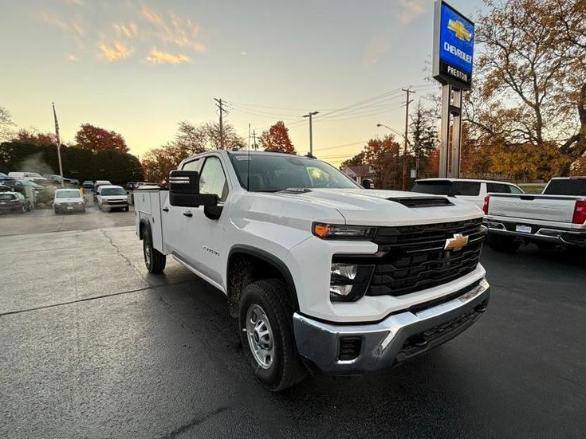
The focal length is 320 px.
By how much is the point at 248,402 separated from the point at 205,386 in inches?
17.2

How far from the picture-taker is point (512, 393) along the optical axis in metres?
2.35

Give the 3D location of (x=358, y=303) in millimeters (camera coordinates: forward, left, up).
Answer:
(1909, -407, -516)

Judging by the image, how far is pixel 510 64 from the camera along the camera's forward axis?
53.0ft

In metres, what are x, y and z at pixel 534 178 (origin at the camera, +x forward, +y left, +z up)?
(15.95, -12.73, 2.15)

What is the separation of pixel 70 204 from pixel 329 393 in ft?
71.3

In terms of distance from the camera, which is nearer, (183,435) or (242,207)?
(183,435)

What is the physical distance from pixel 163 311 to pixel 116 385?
1.62m

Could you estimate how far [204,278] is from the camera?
3.72 m

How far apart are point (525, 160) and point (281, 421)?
18.0 m

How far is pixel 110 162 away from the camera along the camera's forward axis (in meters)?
47.9

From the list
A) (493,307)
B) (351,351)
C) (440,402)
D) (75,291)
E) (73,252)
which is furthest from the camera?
(73,252)

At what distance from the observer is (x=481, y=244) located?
279cm

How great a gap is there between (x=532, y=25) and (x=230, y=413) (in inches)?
823

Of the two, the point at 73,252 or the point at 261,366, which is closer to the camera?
the point at 261,366

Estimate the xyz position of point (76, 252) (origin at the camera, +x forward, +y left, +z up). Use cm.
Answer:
(846, 541, -85)

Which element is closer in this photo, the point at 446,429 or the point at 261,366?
the point at 446,429

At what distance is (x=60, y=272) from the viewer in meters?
6.38

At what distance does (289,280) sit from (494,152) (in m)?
18.0

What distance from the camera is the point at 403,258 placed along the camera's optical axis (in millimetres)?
2020

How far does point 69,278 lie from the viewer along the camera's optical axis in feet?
19.6

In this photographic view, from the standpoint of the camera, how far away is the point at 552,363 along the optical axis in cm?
274

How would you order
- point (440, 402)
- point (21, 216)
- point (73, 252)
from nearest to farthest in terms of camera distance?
point (440, 402) → point (73, 252) → point (21, 216)
